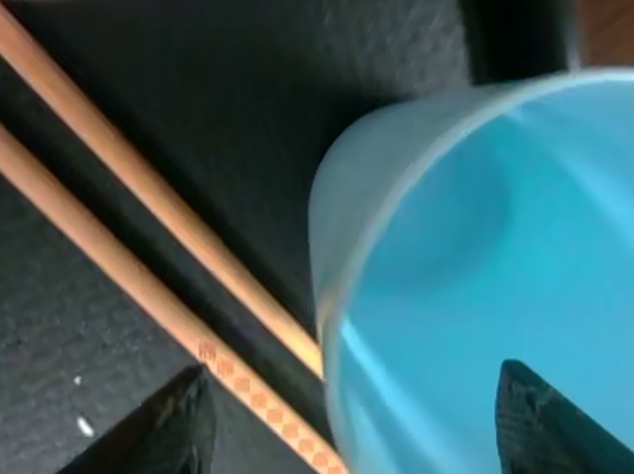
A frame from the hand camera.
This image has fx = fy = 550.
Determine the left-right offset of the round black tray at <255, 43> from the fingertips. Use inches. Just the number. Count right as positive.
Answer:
-1.0
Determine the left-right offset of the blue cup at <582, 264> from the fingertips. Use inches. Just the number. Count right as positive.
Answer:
2.1
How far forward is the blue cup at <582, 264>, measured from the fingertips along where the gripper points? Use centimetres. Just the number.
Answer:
3.8
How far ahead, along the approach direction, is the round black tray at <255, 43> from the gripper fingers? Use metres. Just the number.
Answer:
0.077
